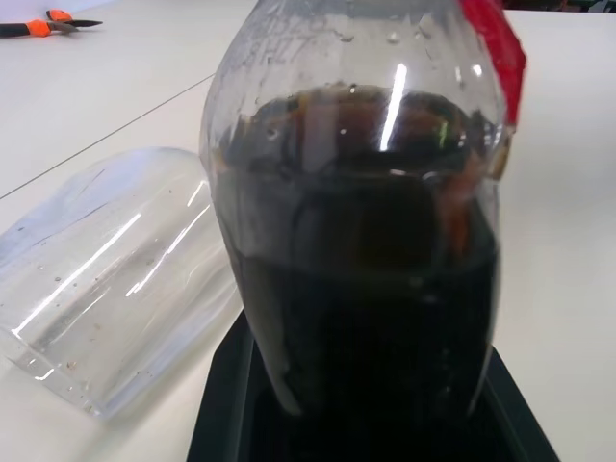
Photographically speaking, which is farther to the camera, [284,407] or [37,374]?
[37,374]

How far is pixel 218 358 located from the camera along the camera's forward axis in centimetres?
7.3

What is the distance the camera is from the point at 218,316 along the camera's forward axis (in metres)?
0.153

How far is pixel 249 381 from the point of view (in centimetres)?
6.2

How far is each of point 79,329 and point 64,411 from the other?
0.092ft

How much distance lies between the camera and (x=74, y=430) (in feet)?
0.400

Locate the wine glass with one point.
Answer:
(115, 290)

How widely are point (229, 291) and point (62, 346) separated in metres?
0.064

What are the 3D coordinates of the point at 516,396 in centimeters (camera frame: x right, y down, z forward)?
(3.8, 3.0, 6.9)

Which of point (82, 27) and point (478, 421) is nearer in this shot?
point (478, 421)

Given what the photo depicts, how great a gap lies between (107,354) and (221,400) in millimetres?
100

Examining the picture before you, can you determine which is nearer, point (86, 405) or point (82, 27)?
point (86, 405)

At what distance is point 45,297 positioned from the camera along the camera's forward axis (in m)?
0.139

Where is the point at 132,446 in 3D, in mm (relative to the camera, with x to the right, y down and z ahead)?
(-56, 67, 119)

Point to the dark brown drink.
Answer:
(374, 290)

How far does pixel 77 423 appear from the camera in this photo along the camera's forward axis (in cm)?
12.4

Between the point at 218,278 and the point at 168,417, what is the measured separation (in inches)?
2.27

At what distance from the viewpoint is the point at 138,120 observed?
0.945 feet

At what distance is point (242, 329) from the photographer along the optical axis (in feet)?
0.237
